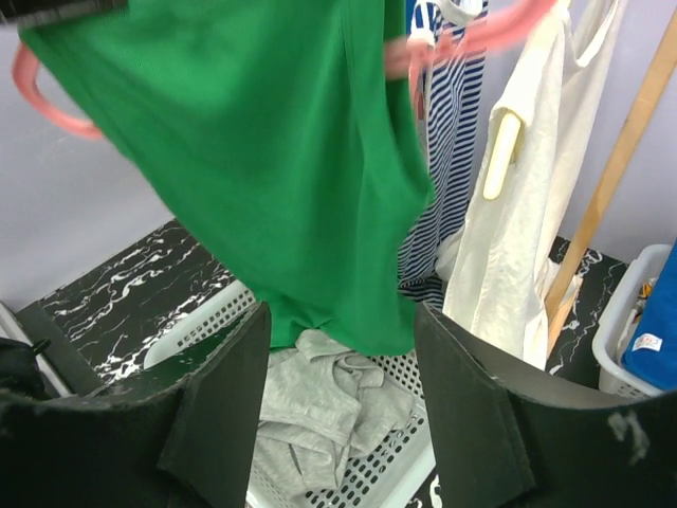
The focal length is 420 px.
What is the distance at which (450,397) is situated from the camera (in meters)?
0.10

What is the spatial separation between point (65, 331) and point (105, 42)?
58.4 centimetres

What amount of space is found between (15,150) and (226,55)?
1.980 ft

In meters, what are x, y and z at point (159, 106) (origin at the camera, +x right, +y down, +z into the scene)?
(-0.135, -0.112, 0.302)

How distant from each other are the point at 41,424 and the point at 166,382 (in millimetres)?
38

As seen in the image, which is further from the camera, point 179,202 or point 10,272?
point 10,272

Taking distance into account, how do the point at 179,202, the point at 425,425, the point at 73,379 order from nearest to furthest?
the point at 179,202 → the point at 425,425 → the point at 73,379

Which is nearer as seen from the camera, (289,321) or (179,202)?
(179,202)

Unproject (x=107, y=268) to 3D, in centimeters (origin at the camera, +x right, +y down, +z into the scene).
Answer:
(-44.9, 1.9, 78.5)

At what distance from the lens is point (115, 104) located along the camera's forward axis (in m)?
0.32

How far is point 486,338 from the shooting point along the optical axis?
40.2cm

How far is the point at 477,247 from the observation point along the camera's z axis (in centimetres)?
33.8

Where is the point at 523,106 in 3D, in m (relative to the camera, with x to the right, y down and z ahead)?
(0.102, -0.086, 0.232)

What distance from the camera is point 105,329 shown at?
0.68 meters

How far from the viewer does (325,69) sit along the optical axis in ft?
0.87

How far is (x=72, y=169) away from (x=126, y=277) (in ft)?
0.70

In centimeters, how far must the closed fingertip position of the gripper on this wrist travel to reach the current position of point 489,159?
17.6

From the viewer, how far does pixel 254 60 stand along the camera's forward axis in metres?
0.27

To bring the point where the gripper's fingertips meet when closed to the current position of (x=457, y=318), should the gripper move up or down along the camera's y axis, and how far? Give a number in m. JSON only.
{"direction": "down", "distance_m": 0.038}

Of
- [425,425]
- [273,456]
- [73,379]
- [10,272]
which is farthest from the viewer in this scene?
[10,272]

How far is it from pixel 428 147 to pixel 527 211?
0.445 ft

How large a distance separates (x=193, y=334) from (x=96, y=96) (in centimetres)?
33.3

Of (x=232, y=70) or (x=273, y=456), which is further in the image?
(x=273, y=456)

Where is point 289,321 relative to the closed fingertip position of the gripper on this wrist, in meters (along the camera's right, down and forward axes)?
(-0.066, 0.061, 0.382)

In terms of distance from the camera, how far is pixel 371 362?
565mm

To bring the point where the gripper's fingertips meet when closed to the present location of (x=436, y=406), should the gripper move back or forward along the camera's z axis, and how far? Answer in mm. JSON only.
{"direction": "back", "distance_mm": 37}

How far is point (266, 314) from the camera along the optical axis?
143 millimetres
